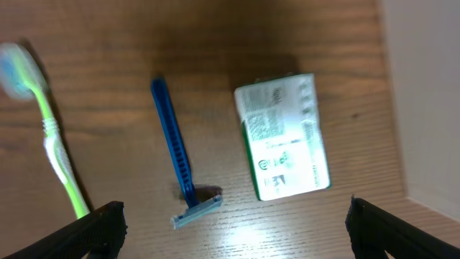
- What's the spacing between the jaw tips and the blue razor at x=198, y=208 (centimetres)?
= 9.1
